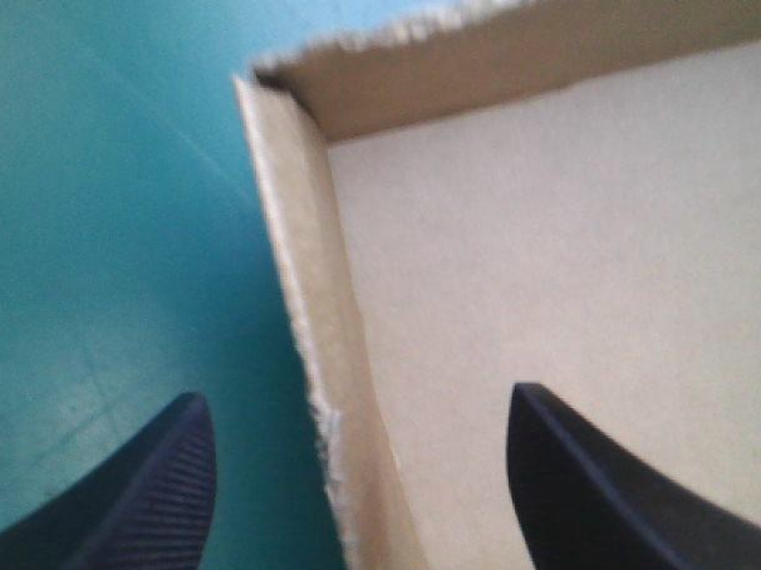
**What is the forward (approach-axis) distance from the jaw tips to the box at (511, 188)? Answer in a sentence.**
The fingertips would draw level with the box at (511, 188) after a forward move of 0.105 meters.

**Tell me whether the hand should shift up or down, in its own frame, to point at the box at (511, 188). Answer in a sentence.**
To aim directly at the box at (511, 188), the end effector must shift, in its own frame, up.

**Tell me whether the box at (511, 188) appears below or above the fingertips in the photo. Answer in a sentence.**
In the photo, the box at (511, 188) is above the fingertips.

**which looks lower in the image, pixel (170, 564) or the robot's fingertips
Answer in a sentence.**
In the image, pixel (170, 564) appears lower than the robot's fingertips.

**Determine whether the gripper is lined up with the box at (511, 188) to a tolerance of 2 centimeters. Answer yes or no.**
No.

